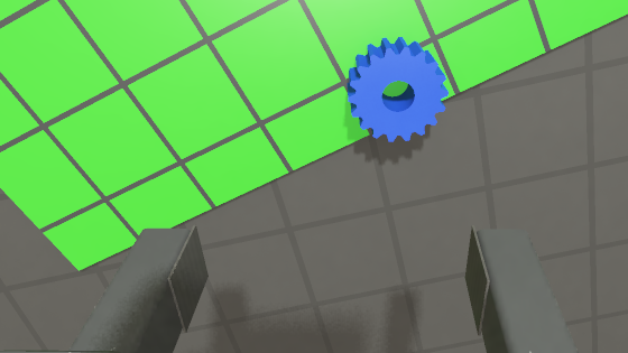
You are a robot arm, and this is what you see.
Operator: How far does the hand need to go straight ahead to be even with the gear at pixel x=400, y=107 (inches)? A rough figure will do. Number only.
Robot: 3
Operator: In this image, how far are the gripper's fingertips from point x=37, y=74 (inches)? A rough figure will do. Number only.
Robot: 6
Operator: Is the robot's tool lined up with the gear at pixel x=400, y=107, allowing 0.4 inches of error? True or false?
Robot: false
